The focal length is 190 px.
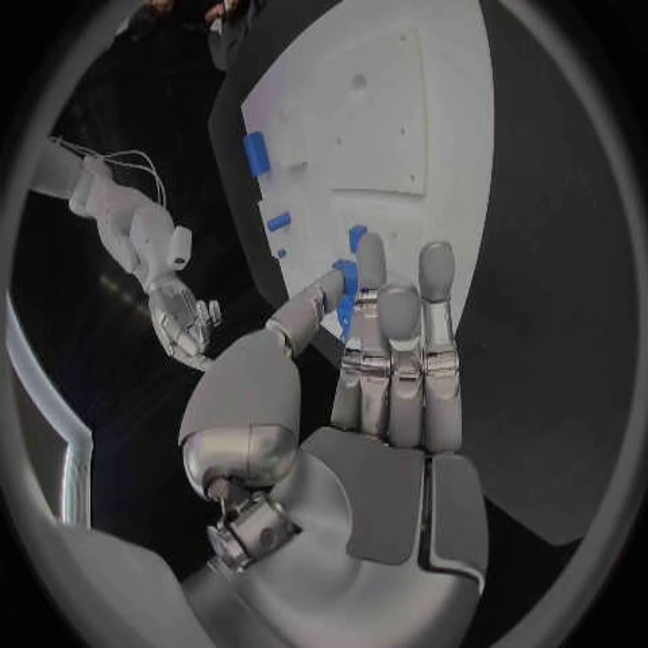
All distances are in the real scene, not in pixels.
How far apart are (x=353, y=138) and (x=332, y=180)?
5.0 cm

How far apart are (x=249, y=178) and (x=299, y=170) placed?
22.9 centimetres

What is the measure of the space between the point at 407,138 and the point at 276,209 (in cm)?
27.1

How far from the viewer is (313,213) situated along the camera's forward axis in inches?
9.69

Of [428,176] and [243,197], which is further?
[243,197]

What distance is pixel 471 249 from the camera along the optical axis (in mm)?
118

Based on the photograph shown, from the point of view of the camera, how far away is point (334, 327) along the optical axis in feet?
1.25

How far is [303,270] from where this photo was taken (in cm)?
35.1

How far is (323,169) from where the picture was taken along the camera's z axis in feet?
0.63

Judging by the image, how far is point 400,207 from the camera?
0.492 ft

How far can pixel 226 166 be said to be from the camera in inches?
17.58

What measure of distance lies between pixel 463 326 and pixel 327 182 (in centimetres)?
20.4

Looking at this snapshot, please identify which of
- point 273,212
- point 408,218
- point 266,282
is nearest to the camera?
point 408,218

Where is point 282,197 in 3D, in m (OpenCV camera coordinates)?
(-0.075, -0.176, 0.285)

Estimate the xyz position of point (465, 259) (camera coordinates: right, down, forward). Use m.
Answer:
(0.120, -0.044, 0.127)

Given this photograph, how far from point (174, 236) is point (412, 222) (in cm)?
32.6

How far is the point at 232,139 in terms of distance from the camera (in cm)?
33.7

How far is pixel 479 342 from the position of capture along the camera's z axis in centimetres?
15.0

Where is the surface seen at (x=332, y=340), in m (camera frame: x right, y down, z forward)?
(0.016, 0.033, 0.443)

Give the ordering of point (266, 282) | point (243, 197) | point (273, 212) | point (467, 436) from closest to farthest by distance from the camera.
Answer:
point (467, 436) < point (273, 212) < point (243, 197) < point (266, 282)

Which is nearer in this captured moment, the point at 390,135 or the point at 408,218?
the point at 390,135

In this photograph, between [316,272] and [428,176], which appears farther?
[316,272]

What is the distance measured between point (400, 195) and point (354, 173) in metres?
0.05
